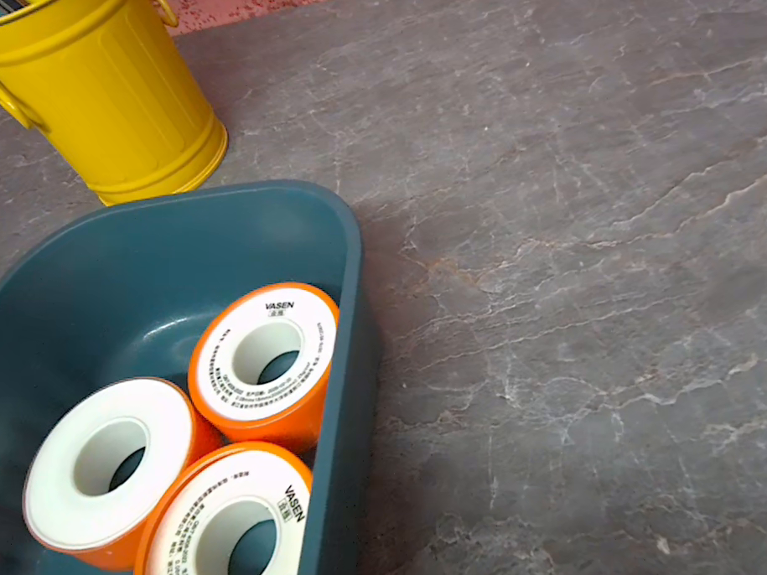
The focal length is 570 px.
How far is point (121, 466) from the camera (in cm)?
24.9
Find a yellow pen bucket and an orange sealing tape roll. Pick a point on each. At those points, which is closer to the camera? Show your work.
Yellow pen bucket: pixel (82, 66), depth ≈ 29.2 cm
Orange sealing tape roll: pixel (278, 322), depth ≈ 25.2 cm
Comparison: 25.2 < 29.2
Closer: orange sealing tape roll
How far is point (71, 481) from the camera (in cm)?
22.3
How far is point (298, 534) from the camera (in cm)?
19.7
